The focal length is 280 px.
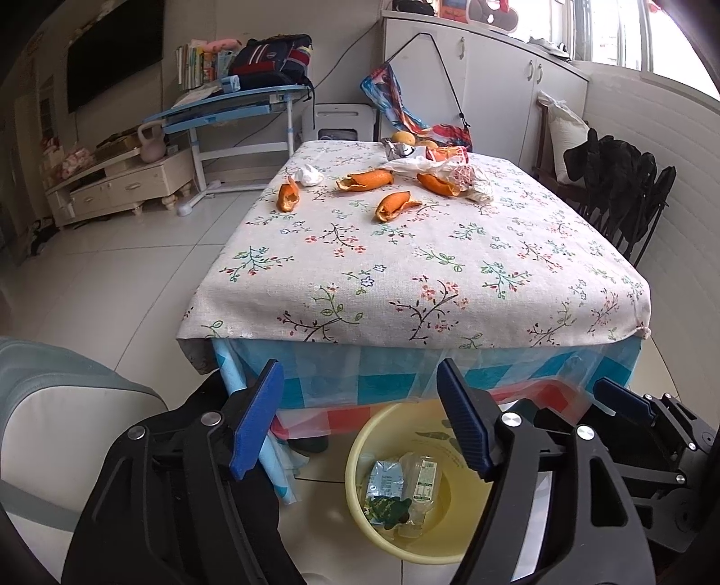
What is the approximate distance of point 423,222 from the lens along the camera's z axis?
0.28 metres

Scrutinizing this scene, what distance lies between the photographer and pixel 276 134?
1342 millimetres

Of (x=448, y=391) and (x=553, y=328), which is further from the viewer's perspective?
(x=553, y=328)

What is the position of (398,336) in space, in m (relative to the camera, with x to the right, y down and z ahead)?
(0.030, 0.032, 0.202)

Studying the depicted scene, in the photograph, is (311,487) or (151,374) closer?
(311,487)

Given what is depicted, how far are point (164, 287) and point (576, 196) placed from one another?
1848 mm

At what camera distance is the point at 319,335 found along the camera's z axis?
0.668 ft

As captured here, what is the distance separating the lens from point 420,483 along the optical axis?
37.5 centimetres

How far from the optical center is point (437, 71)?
3.177 feet

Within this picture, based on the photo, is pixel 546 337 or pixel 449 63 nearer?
pixel 546 337

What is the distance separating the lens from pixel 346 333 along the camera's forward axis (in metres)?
0.20

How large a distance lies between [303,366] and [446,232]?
187 millimetres

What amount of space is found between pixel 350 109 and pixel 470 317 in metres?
1.30

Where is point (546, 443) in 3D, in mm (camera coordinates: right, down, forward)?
(58, 47, 61)

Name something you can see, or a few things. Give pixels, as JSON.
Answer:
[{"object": "books", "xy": [194, 67]}]

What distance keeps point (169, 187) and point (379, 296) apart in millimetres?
1609

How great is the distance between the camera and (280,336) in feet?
0.66

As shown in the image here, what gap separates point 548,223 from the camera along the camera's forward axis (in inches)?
11.97
